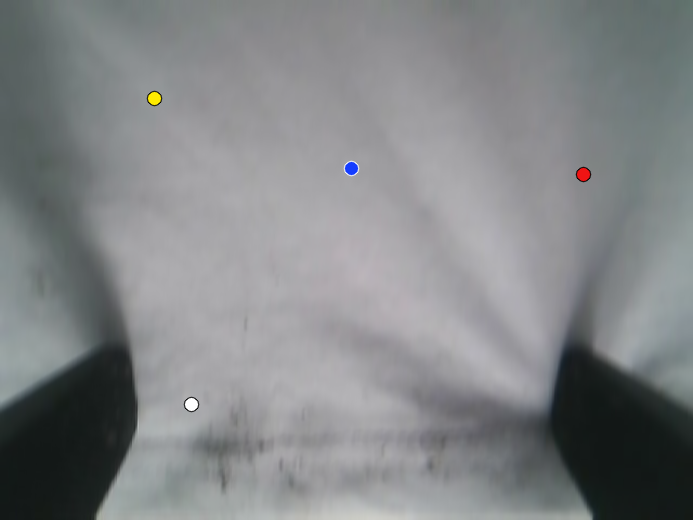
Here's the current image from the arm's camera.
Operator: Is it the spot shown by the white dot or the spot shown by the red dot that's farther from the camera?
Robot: the spot shown by the white dot
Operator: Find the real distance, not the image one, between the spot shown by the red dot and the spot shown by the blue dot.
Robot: 44 mm
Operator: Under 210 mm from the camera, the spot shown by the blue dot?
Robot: yes
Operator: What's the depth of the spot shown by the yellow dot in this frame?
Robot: 100 mm
